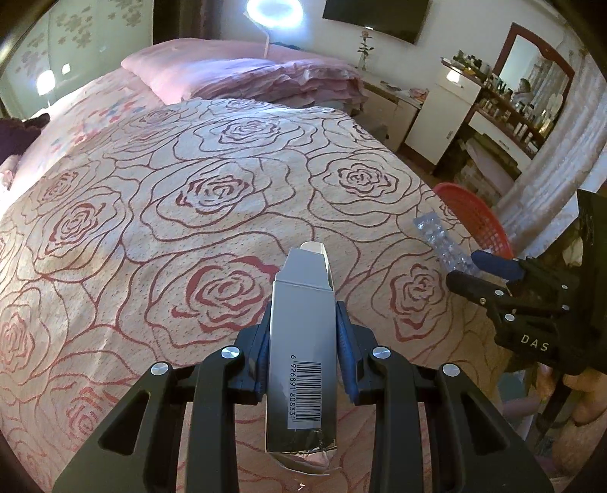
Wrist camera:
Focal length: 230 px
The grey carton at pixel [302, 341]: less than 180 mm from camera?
Yes.
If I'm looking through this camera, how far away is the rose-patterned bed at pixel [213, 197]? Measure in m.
0.186 m.
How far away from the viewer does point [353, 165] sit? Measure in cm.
25.2 cm.
